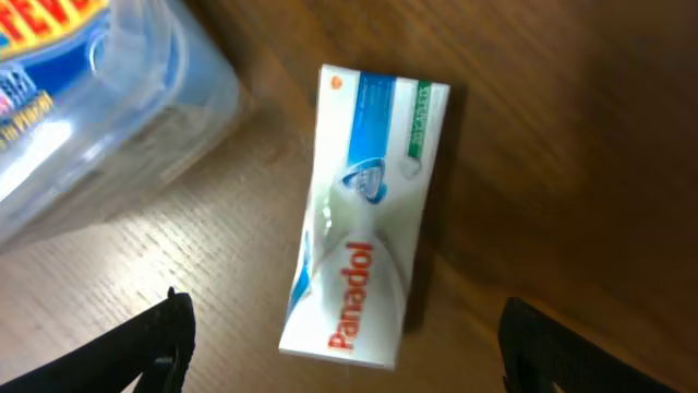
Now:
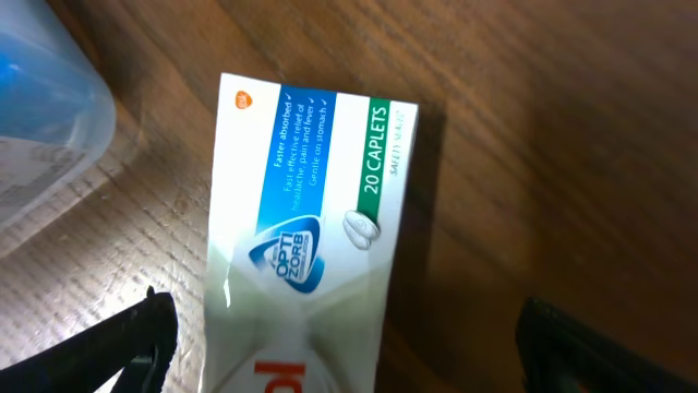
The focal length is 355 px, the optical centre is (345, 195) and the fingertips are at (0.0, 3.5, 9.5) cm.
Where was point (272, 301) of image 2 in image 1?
[355, 208]
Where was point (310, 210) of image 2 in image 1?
[378, 154]
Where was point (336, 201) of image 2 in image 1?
[394, 149]
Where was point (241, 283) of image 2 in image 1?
[337, 196]
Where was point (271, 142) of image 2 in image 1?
[354, 111]
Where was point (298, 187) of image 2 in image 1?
[371, 139]
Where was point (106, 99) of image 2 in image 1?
[233, 78]
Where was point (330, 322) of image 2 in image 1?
[389, 221]
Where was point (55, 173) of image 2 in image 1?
[208, 129]
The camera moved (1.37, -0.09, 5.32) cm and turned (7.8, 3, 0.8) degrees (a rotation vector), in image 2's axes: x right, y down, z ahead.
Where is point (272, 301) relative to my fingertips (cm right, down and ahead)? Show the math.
In image 1: (355, 208)
Lens distortion: small
Corrected for the turn = (355, 208) rotated by (-7.8, -3, -0.8) degrees = (337, 257)
Parallax in x = 337 − 272 = 65 px
Pixels from centre = 337 − 345 = -8 px
Depth = (focal length × move right − pixels from centre × move ahead) ÷ parallax = (355 × 1.37 − (-8) × 5.32) ÷ 65 = (486.35 − (-42.56)) ÷ 65 = 528.91 ÷ 65 = 8.1 cm
Right of the camera = (x − centre x) × depth ÷ focal length = (272 − 345) × 8.1 ÷ 355 = -1.7 cm
Down from the camera = (y − centre y) × depth ÷ focal length = (301 − 195) × 8.1 ÷ 355 = 2.4 cm
Offset = (right, down, depth) − fingertips = (-1.7, 2.4, 8.1) − (0.0, 3.5, 9.5) = (-1.7, -1.1, -1.4) cm
Between the fingers? maybe
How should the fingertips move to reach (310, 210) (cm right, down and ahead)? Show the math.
In image 1: (378, 154)
Lens distortion: small
Corrected for the turn = (378, 154) rotated by (-7.8, -3, -0.8) degrees = (359, 202)
Parallax in x = 359 − 310 = 49 px
Pixels from centre = 359 − 345 = 14 px
Depth = (focal length × move right − pixels from centre × move ahead) ÷ parallax = (355 × 1.37 − 14 × 5.32) ÷ 49 = (486.35 − 74.48) ÷ 49 = 411.87 ÷ 49 = 8.4 cm
Right of the camera = (x − centre x) × depth ÷ focal length = (310 − 345) × 8.4 ÷ 355 = -0.8 cm
Down from the camera = (y − centre y) × depth ÷ focal length = (210 − 195) × 8.4 ÷ 355 = 0.4 cm
Offset = (right, down, depth) − fingertips = (-0.8, 0.4, 8.4) − (0.0, 3.5, 9.5) = (-0.8, -3.1, -1.1) cm
Between the fingers? no
